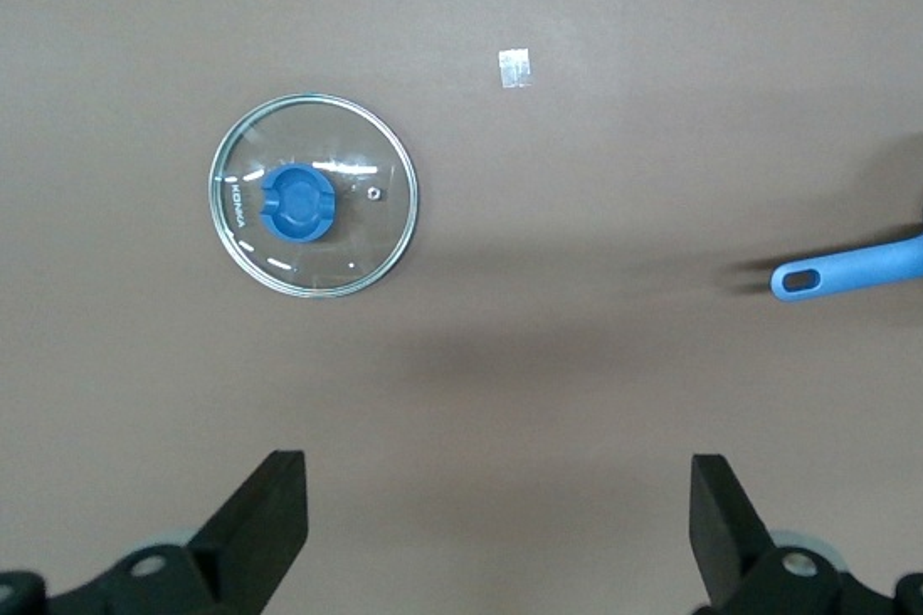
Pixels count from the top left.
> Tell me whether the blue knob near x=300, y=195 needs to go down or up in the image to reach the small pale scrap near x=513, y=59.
up
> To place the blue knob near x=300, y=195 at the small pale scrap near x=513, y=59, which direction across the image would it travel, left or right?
right
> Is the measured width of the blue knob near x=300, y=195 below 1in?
no
